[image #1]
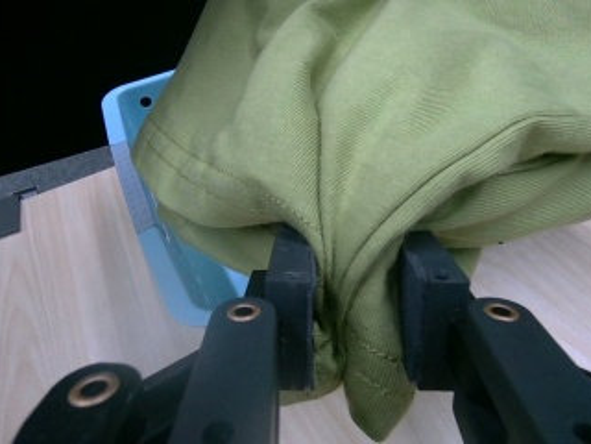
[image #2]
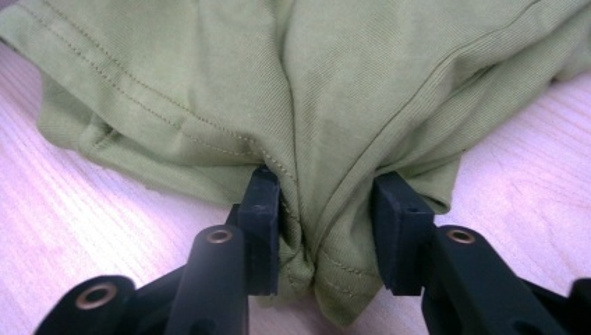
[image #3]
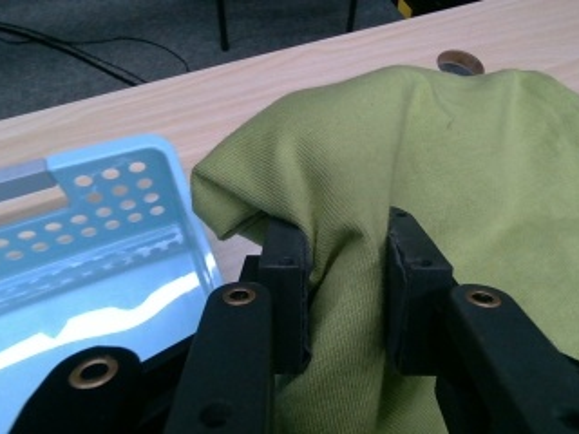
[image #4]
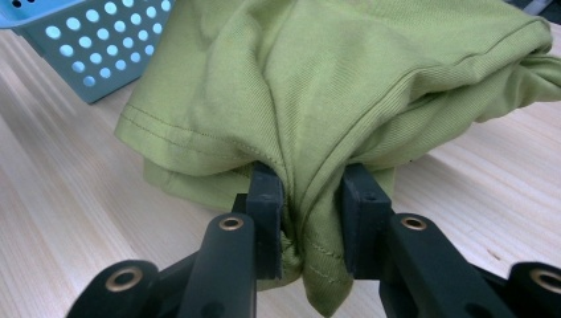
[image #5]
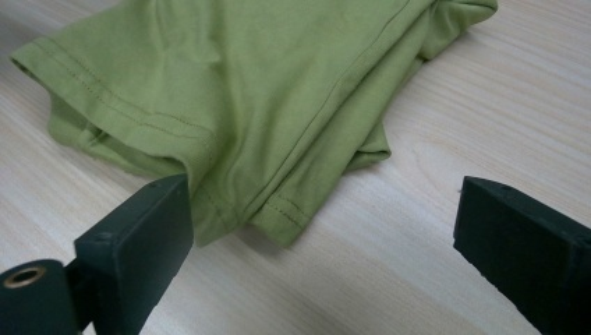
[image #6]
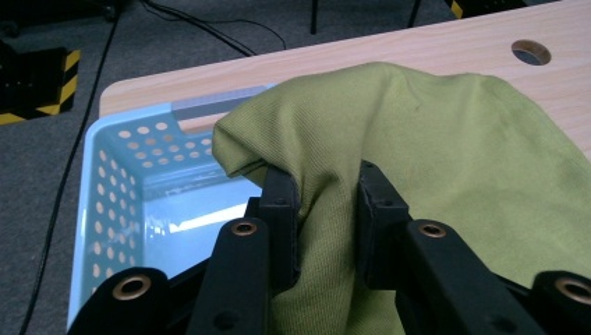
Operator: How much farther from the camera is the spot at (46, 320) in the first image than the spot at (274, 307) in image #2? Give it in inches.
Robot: 6.8 inches.
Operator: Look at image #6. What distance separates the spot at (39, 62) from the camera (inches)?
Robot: 51.0 inches.
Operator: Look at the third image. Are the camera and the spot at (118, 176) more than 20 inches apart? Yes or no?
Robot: No.
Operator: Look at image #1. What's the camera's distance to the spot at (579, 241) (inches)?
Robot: 10.7 inches.
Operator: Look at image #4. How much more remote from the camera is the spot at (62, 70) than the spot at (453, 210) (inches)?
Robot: 1.3 inches.
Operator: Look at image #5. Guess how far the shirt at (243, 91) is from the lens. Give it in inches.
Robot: 6.3 inches.
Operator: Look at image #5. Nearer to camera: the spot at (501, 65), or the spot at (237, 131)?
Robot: The spot at (237, 131).
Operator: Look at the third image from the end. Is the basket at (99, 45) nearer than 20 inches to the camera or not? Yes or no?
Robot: Yes.
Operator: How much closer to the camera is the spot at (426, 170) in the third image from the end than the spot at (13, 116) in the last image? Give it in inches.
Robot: 37.9 inches.
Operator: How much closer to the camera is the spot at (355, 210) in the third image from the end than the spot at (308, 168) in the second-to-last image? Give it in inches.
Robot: 2.7 inches.
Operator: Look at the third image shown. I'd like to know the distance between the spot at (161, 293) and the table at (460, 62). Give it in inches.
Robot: 14.5 inches.
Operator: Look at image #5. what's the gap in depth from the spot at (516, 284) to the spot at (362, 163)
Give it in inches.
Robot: 3.4 inches.
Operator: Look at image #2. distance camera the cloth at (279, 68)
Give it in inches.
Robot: 3.5 inches.
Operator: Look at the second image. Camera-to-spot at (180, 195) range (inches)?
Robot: 4.1 inches.
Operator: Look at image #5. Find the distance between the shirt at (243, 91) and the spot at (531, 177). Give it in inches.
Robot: 6.4 inches.
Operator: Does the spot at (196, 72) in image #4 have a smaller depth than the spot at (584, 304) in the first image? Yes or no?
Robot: Yes.
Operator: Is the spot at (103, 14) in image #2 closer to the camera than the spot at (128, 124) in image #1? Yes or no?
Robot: Yes.
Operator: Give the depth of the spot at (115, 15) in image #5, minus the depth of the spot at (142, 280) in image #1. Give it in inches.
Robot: -4.1 inches.
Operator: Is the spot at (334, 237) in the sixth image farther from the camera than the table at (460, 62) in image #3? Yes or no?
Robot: No.
